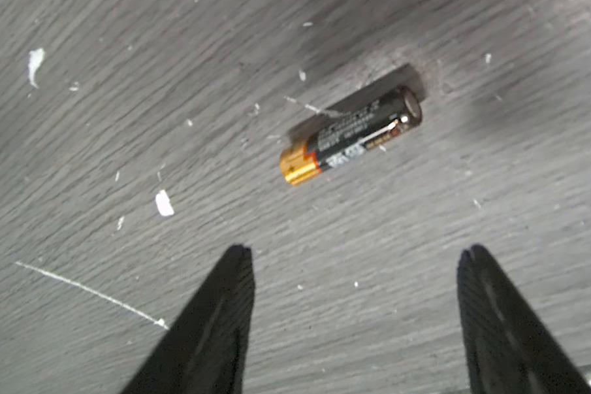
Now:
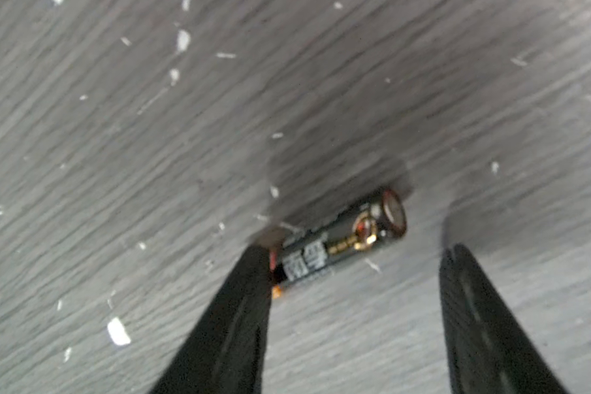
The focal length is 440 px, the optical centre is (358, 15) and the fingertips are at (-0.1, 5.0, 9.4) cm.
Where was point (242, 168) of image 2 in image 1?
[277, 53]
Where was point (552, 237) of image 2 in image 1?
[534, 125]
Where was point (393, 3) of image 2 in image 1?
out of view
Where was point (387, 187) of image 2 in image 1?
[404, 84]
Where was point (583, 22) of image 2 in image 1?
out of view
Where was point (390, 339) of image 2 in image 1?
[392, 218]
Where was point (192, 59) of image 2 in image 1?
out of view
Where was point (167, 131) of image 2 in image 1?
[217, 18]
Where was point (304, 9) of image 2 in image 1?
out of view
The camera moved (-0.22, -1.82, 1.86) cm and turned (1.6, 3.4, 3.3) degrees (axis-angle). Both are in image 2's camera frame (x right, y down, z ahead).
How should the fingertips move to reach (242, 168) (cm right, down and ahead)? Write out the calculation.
Match in image 1: (277, 53)
Lens distortion: small, but non-square pixels can throw off triangulation
Depth by eye ≈ 10.0 cm
Right of the camera ≈ -2.6 cm
Down from the camera ≈ 3.2 cm
From the fingertips = (right, down, depth) - fingertips = (-2.6, 3.2, 10.0) - (-0.1, 5.0, 9.4) = (-2.5, -1.8, 0.6) cm
Is that point where the fingertips would close? maybe
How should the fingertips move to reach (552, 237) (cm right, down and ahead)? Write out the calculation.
Match in image 1: (534, 125)
Lens distortion: small
Corrected for the turn = (534, 125) rotated by (-1.6, -3.4, -3.3) degrees = (512, 126)
Parallax in y = 126 - 237 = -111 px
Pixels from centre = 126 - 15 = 111 px
Depth = (focal length * move down - pixels from centre * move ahead) / parallax = (440 * (-1.82) - 111 * 1.86) / (-111) = (-800.8 - 206.46) / (-111) = -1007.26 / (-111) = 9.1 cm
Right of the camera ≈ 4.0 cm
Down from the camera ≈ 4.3 cm
From the fingertips = (right, down, depth) - fingertips = (4.0, 4.3, 9.1) - (-0.1, 5.0, 9.4) = (4.1, -0.7, -0.3) cm
Is that point where the fingertips would close? maybe
